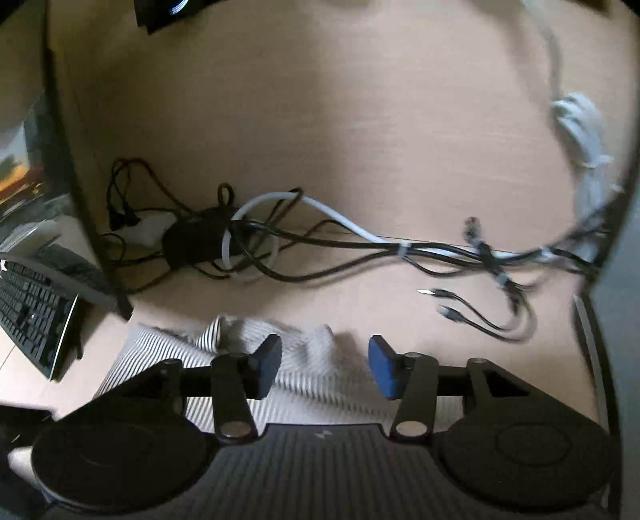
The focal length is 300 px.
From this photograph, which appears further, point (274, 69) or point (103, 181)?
point (103, 181)

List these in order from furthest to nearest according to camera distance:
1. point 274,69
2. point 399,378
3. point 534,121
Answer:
point 274,69
point 534,121
point 399,378

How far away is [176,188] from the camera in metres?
0.37

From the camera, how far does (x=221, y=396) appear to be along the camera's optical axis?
7.1cm

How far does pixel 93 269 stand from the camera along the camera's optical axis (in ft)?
0.48

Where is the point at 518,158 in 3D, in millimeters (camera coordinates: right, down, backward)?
(176, -106, -217)

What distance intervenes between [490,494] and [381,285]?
0.25 meters

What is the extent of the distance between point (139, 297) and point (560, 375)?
1.441 feet

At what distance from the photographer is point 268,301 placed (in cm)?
28.3

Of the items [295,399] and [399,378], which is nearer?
[399,378]

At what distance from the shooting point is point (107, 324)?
0.28 metres

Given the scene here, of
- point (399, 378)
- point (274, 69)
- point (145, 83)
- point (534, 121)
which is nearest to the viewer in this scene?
point (399, 378)

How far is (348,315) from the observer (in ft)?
0.85

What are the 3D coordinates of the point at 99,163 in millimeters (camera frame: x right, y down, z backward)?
(-381, -187, -374)

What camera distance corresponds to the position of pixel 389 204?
0.972ft

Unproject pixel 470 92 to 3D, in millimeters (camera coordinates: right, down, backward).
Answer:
(122, -153, -197)

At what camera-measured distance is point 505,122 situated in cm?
20.1

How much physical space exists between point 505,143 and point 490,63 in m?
0.07

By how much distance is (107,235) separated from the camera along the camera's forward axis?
0.40m

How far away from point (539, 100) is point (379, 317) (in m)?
0.24

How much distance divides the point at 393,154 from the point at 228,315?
217 millimetres

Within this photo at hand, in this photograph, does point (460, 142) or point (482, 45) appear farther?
point (460, 142)

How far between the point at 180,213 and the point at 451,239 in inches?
14.04
